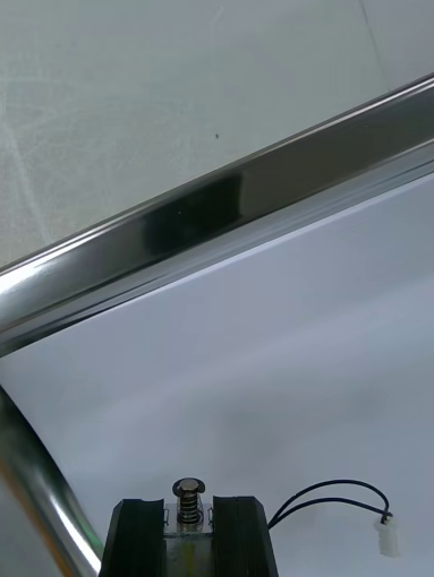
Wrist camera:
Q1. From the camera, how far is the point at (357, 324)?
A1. Estimated at 12.5 cm.

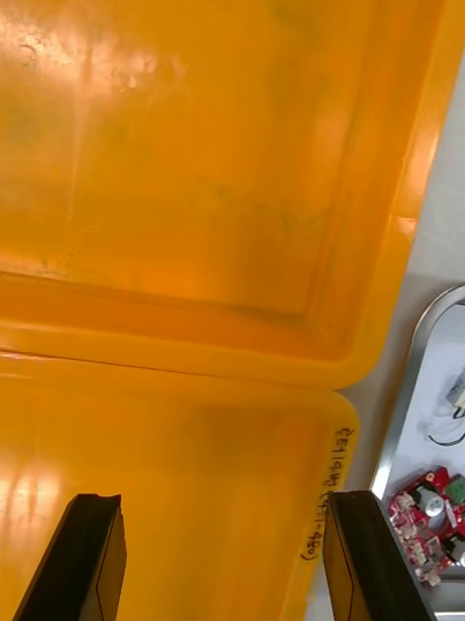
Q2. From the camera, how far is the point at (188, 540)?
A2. Estimated at 32.5 cm.

